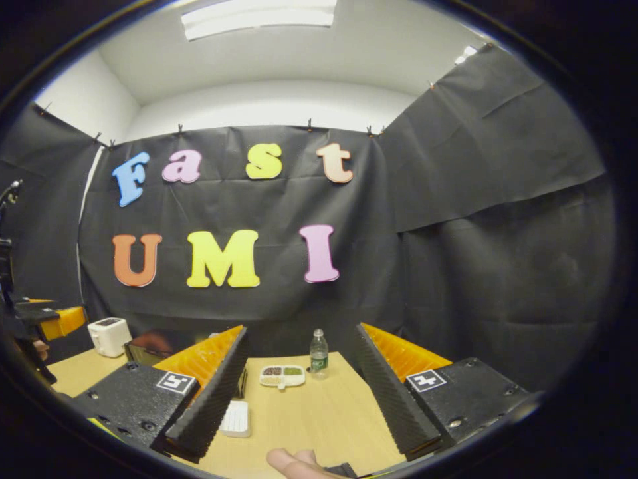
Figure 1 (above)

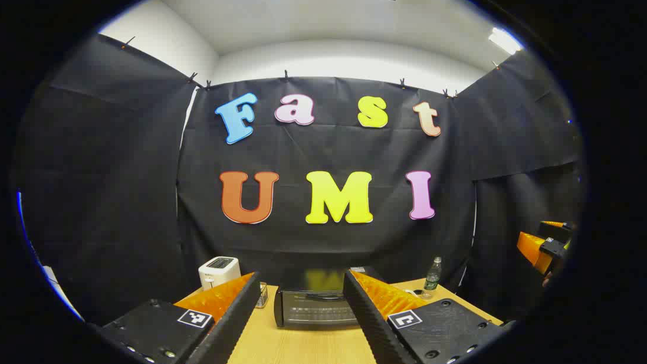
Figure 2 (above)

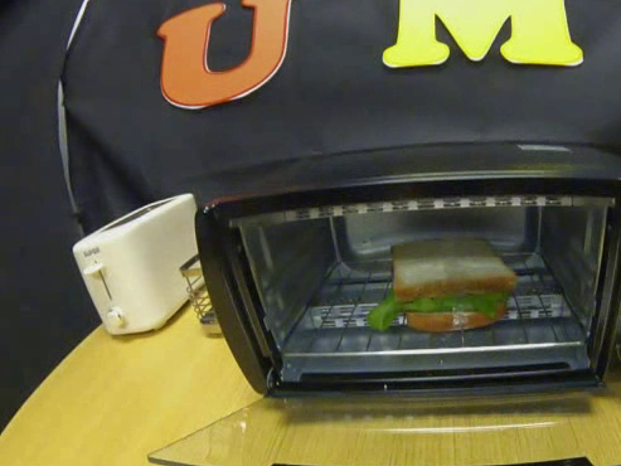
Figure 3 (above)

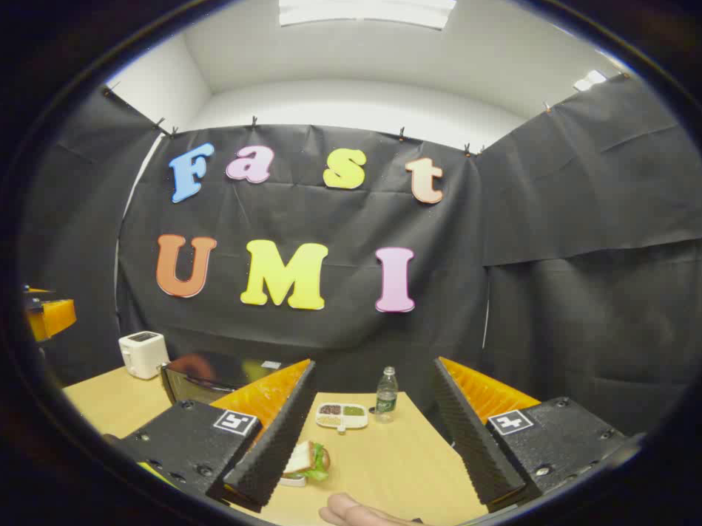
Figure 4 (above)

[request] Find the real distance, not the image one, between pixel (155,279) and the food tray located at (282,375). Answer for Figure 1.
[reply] About 0.768 metres.
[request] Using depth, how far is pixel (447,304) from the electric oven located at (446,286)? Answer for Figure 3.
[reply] About 0.016 metres.
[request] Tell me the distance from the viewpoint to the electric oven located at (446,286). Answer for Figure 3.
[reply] About 0.281 metres.
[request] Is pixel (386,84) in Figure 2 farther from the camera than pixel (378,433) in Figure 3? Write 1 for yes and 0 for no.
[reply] 1
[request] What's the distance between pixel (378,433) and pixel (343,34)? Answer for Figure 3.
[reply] About 0.651 metres.
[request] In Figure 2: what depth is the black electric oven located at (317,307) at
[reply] About 0.381 metres.
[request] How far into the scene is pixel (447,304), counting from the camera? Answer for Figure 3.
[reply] About 0.284 metres.
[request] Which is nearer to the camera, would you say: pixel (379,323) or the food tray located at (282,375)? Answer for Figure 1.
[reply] The food tray located at (282,375).
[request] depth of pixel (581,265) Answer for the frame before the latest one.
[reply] About 0.236 metres.
